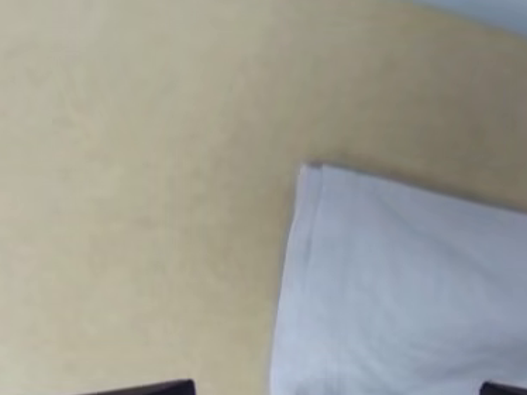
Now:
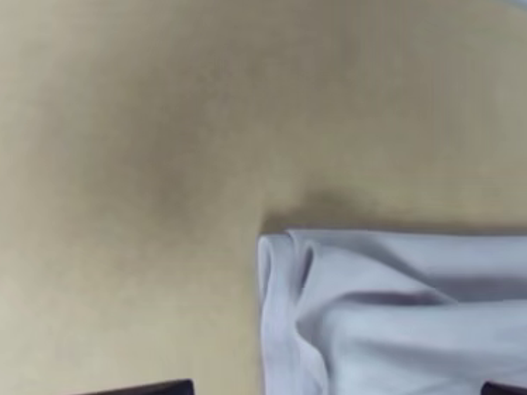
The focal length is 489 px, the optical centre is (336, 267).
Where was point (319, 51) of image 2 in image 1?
[370, 61]
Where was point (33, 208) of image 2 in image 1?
[147, 124]
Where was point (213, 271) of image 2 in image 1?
[264, 185]
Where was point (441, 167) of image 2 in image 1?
[464, 152]
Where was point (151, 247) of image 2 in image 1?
[223, 161]
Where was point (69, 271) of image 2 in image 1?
[162, 165]
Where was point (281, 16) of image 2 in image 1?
[344, 35]
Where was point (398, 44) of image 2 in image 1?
[436, 64]
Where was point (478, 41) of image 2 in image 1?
[511, 70]
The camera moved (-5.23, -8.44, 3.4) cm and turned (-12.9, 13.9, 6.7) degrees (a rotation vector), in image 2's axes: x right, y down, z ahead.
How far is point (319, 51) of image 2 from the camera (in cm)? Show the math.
Match in image 1: (370, 61)
Lens distortion: too large to triangulate
Estimated depth: about 20.1 cm
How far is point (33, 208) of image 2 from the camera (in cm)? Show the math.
Match in image 1: (147, 124)
Lens distortion: too large to triangulate
Estimated depth: about 14.3 cm
